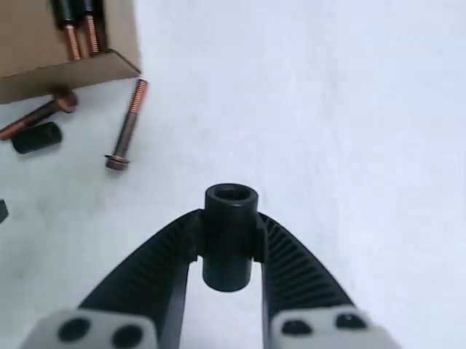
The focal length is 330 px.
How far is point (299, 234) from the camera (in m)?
0.261
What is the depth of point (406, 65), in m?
0.251
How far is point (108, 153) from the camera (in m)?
0.273
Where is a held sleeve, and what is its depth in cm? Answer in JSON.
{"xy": [231, 207], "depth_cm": 12.4}
